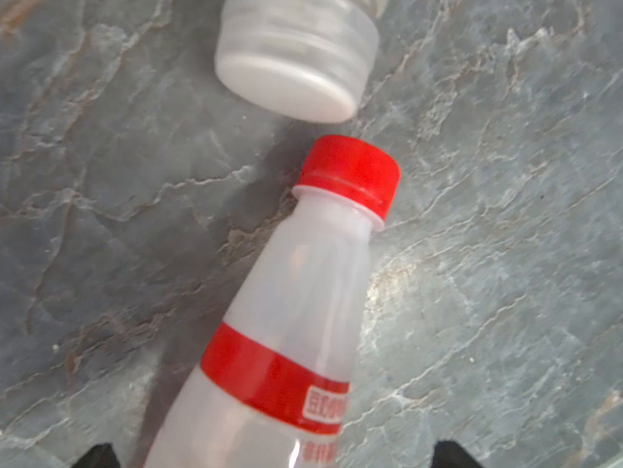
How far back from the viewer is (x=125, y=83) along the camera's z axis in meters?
0.12

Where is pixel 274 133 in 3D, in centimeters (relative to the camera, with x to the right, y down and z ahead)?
(-1.4, -3.2, 13.1)

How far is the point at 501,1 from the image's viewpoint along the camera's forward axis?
0.15m

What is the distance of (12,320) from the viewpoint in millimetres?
111

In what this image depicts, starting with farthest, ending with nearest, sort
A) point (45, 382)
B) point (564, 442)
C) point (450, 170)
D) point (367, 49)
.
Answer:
1. point (564, 442)
2. point (450, 170)
3. point (45, 382)
4. point (367, 49)

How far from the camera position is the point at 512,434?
0.18 metres

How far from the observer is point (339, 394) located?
0.10 metres

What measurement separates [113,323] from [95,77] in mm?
75

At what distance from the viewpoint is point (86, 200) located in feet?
0.38

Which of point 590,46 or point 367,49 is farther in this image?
point 590,46

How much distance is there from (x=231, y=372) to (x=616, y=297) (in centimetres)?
18.8

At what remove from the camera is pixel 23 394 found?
0.11 meters

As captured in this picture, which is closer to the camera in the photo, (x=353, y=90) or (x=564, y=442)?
(x=353, y=90)

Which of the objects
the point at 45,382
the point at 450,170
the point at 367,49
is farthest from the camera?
the point at 450,170

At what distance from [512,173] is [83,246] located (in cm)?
16.5

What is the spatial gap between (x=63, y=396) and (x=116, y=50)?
0.11 meters

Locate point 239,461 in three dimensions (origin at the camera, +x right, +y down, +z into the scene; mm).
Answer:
(-18, 52, 88)

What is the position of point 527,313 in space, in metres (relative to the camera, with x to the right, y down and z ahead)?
(0.093, 0.033, 0.176)

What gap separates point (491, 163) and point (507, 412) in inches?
4.16

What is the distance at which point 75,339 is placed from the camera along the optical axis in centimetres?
11.8

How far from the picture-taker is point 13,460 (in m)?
0.12

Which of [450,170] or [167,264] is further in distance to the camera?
[450,170]

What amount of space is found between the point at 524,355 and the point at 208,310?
0.14m
